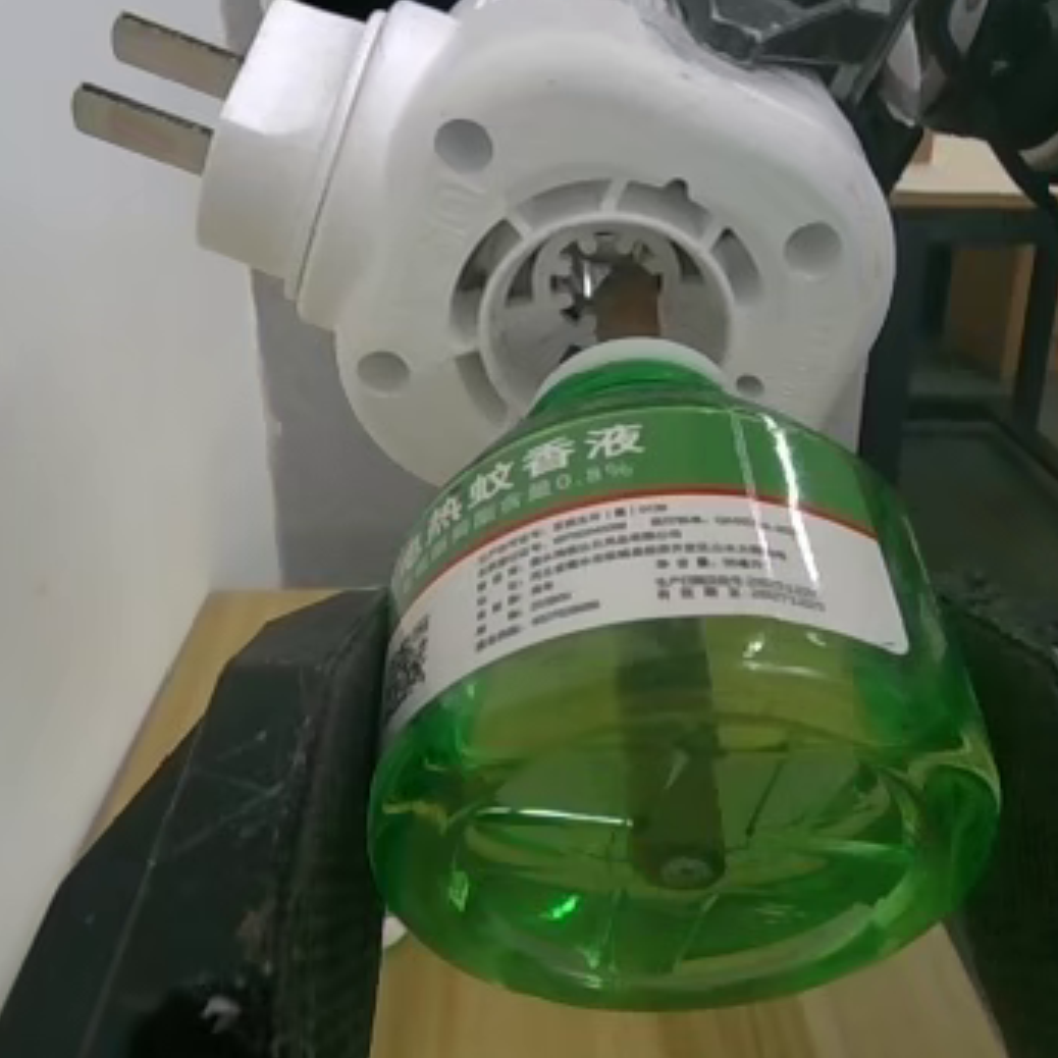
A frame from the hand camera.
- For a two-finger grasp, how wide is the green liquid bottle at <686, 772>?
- Somewhere near 3.7 cm.
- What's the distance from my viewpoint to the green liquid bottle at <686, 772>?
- 7.1 cm.
